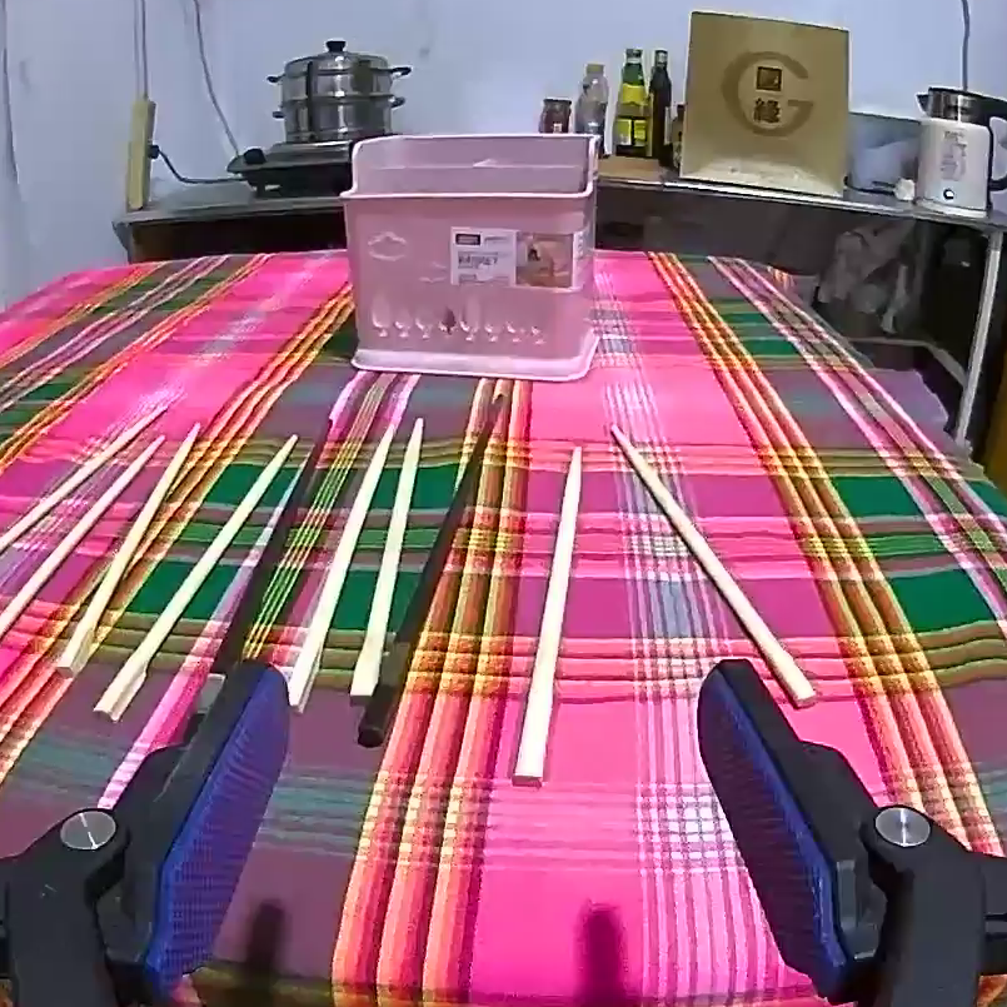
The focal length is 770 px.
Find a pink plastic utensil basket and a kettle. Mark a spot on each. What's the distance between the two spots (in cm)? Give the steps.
Pink plastic utensil basket: pixel (468, 237), depth ~ 42.0 cm
Kettle: pixel (955, 158), depth ~ 110.4 cm
Gap across the image ~ 95.1 cm
Depth gap = 110.4 - 42.0 = 68.4 cm
Straight-line distance = sqrt(gap across the image**2 + depth gap**2) = sqrt(95.1**2 + 68.4**2) = 117.1 cm
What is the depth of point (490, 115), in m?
1.66
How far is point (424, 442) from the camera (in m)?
0.37
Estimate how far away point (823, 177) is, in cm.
119.4
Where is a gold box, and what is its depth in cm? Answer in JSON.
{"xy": [767, 84], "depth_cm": 112.9}
